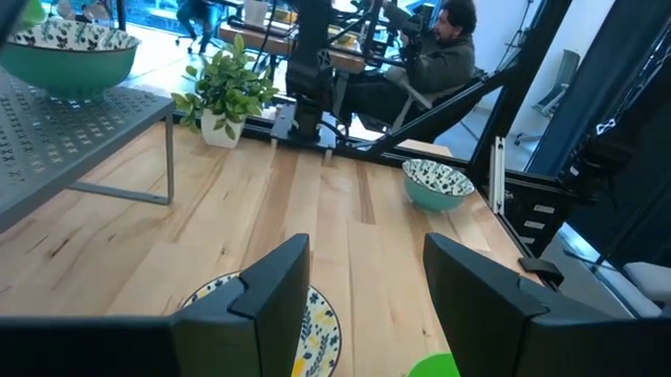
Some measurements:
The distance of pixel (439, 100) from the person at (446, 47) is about 0.3 m.
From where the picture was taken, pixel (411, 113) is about 2.1 m away.
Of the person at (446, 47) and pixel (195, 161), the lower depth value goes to pixel (195, 161).
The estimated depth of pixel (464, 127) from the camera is 3.6 m.
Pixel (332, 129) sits 0.7 m from the camera.
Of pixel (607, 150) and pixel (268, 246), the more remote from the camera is pixel (607, 150).
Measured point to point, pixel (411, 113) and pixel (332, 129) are 1.6 m apart.
